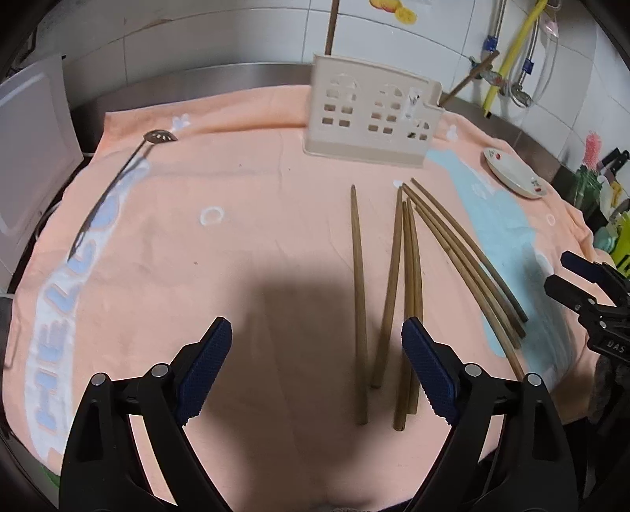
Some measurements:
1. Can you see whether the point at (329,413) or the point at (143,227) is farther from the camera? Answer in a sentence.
The point at (143,227) is more distant.
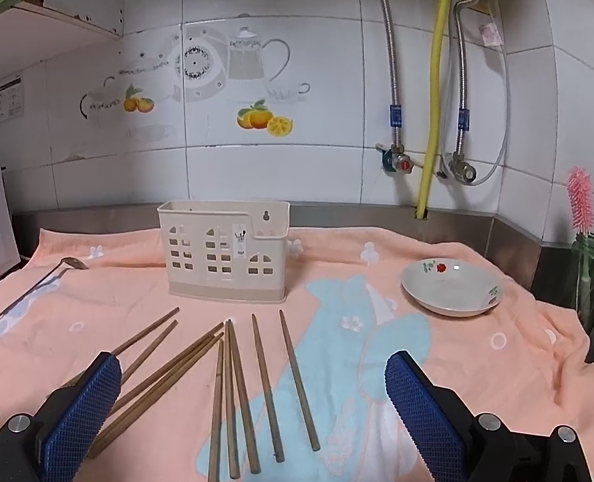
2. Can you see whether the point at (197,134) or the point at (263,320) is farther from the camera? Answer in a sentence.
The point at (197,134) is more distant.
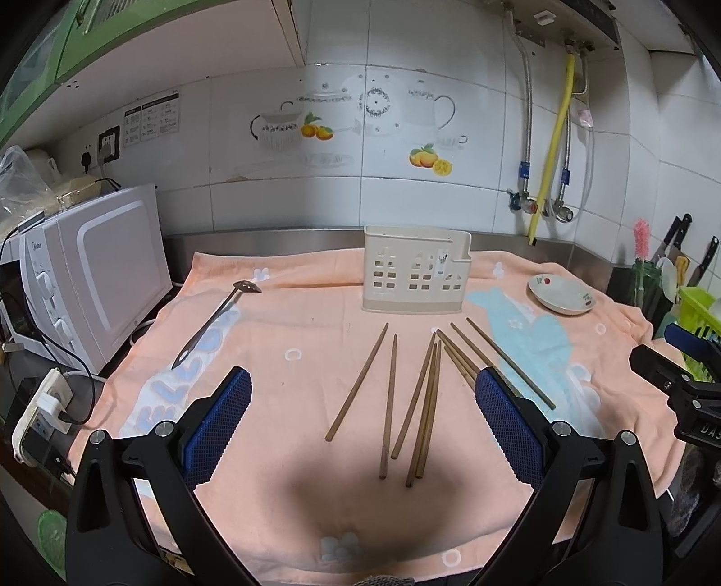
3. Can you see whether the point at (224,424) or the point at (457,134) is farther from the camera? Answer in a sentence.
The point at (457,134) is more distant.
